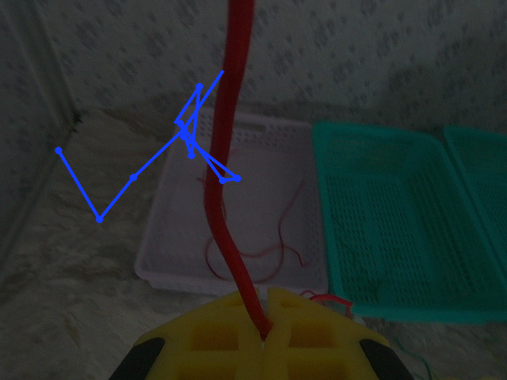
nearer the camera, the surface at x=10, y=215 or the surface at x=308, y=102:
the surface at x=10, y=215
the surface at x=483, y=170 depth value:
689 millimeters
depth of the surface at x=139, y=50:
558 millimeters
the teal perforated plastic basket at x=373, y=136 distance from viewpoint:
593 millimeters
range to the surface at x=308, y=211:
542 millimeters
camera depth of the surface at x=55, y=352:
394 millimeters
